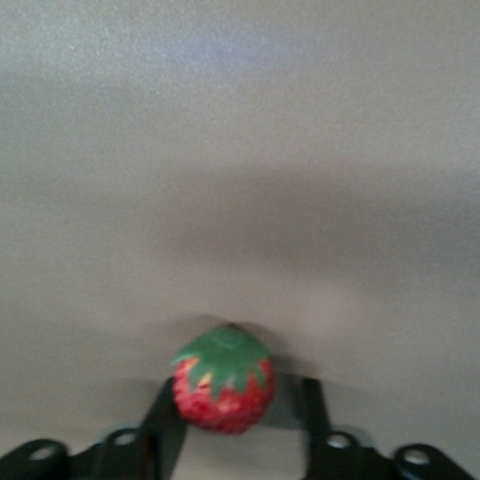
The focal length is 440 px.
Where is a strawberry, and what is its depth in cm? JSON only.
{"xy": [223, 385], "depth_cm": 12.8}
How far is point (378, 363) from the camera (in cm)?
14.9
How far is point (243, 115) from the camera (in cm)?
12.8
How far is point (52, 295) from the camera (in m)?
0.143
